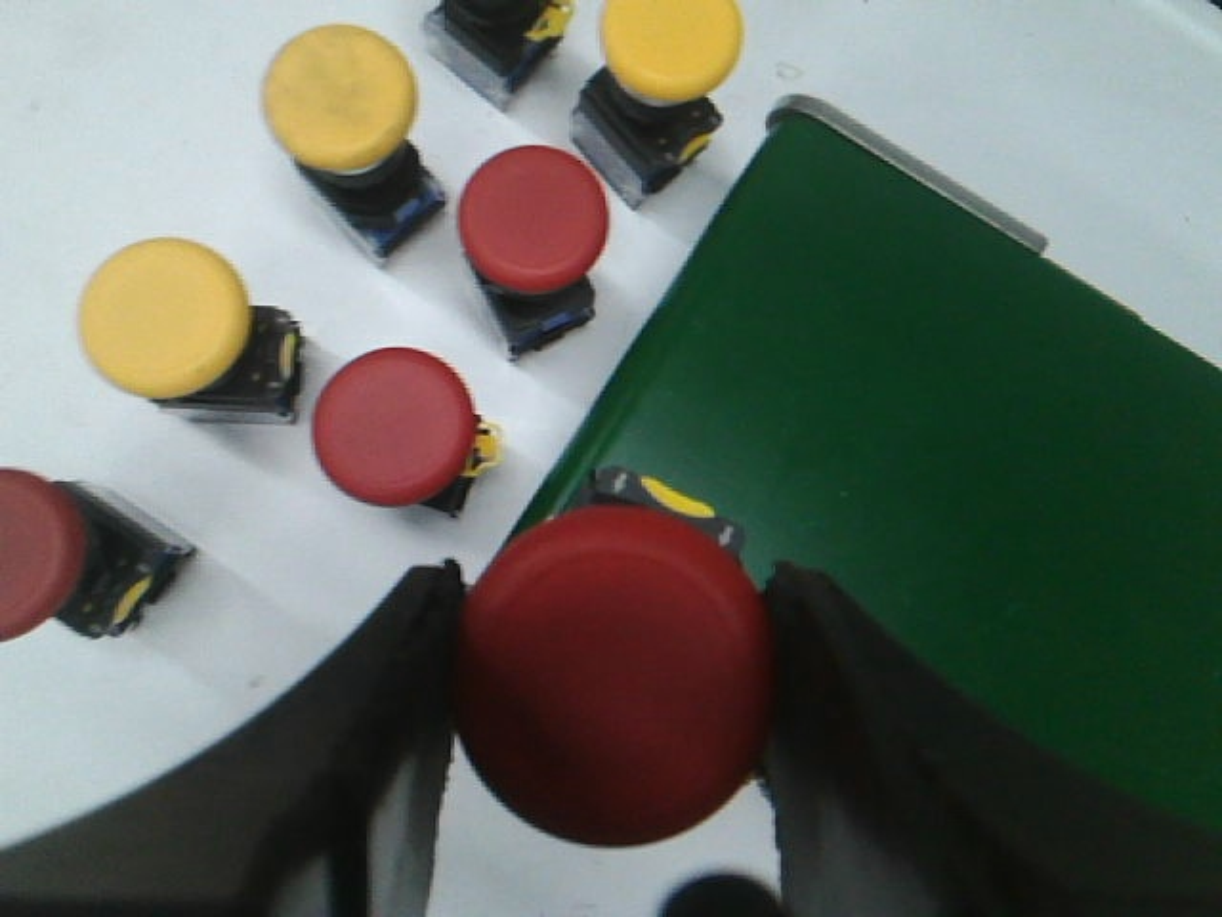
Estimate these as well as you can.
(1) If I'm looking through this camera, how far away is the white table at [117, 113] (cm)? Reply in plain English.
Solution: From the lens, the white table is about 30.3 cm away.
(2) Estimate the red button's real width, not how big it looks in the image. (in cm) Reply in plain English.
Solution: The width across the red button works out to 3.8 cm.
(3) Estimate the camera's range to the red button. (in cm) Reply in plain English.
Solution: Seen from the camera, the red button lies at a depth of 11.0 cm.
